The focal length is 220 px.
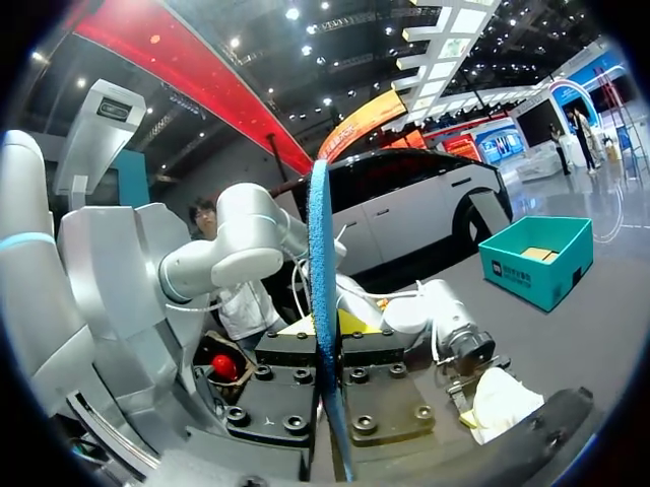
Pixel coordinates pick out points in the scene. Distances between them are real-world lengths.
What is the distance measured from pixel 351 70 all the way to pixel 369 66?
575 mm

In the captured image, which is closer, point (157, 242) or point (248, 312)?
point (157, 242)

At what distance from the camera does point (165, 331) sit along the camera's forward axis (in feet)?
1.055

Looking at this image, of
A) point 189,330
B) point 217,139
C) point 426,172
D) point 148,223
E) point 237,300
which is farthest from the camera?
point 217,139

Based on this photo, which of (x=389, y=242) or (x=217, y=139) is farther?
(x=217, y=139)

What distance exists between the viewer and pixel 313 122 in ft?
22.240

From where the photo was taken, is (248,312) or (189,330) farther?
(248,312)

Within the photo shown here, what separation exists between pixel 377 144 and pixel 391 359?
286.07 inches

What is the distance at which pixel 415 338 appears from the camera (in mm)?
408

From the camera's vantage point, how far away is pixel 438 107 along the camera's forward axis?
6085 mm

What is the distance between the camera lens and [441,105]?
19.810ft

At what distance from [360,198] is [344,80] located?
16.824ft

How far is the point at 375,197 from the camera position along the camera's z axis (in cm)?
262.6

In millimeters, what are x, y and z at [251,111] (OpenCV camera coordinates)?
(-2205, -3580, 5245)

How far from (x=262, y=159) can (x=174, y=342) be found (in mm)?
6977

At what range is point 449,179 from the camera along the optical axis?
2409 mm

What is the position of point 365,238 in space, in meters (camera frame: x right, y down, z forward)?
(0.462, 0.056, 2.611)

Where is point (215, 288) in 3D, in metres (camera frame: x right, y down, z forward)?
(-0.239, 0.116, 0.407)

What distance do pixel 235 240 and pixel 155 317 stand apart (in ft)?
0.692

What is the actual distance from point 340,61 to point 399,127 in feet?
9.814

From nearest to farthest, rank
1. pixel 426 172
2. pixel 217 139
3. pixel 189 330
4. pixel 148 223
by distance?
pixel 148 223 < pixel 189 330 < pixel 426 172 < pixel 217 139

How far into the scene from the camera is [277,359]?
3.11 inches

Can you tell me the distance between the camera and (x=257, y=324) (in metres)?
1.199
